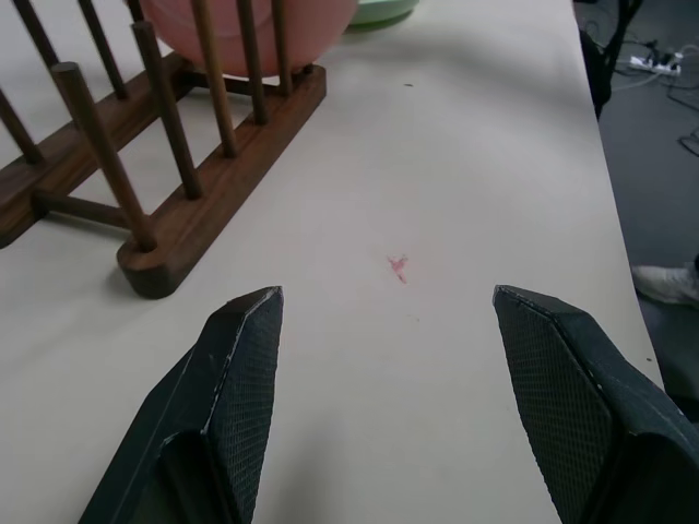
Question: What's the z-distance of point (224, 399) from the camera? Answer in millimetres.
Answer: 65 mm.

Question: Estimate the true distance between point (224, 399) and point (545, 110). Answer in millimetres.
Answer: 324 mm.

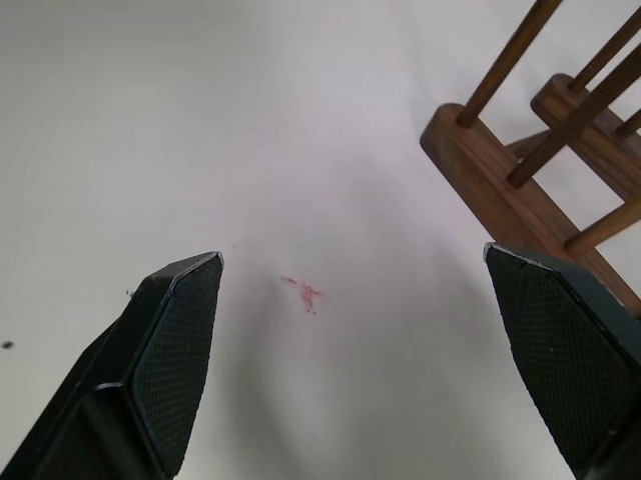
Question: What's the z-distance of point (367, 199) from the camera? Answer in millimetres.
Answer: 172 mm.

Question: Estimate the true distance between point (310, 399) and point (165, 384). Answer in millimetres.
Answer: 68 mm.

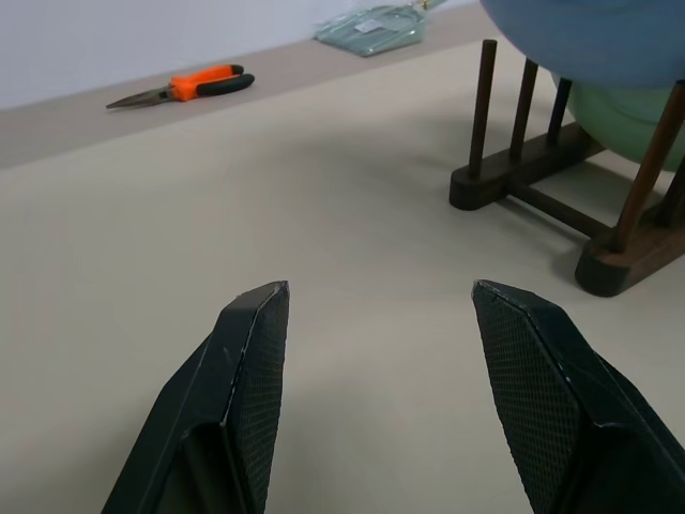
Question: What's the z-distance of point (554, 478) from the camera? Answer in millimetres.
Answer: 66 mm.

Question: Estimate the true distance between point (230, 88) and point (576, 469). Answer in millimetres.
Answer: 505 mm.

